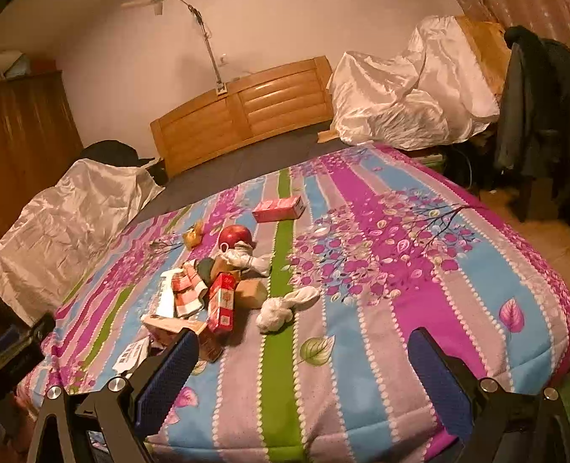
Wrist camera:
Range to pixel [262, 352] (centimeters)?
31.5 centimeters
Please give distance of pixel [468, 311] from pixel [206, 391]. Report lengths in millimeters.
347 millimeters
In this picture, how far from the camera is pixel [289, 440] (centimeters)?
20.3 centimeters
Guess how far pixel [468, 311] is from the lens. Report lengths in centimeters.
24.7 centimeters
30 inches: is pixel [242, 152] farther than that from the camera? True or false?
true
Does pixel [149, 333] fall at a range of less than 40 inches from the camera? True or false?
true
